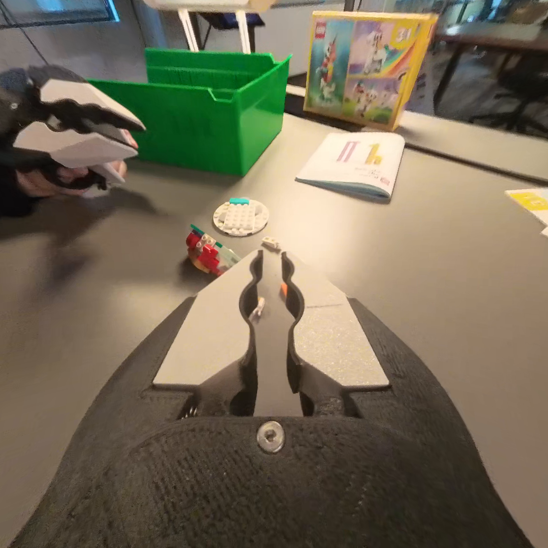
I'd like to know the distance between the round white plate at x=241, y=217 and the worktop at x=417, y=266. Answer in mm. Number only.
186
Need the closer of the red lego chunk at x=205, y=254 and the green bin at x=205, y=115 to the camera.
red lego chunk
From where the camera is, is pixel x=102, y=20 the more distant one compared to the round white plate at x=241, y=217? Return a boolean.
true
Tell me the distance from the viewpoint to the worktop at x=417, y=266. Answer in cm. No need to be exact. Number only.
22
